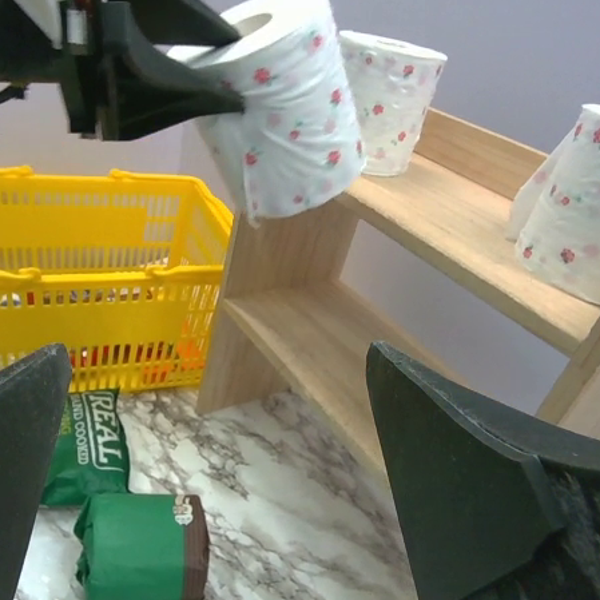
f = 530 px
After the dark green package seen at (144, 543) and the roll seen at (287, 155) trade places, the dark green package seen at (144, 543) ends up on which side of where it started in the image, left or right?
right
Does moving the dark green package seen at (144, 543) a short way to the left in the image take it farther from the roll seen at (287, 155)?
yes
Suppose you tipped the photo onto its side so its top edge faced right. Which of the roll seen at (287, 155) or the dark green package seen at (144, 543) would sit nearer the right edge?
the roll
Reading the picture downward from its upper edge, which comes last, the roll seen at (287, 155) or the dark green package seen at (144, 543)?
the dark green package
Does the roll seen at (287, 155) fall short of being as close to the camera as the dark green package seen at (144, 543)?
no
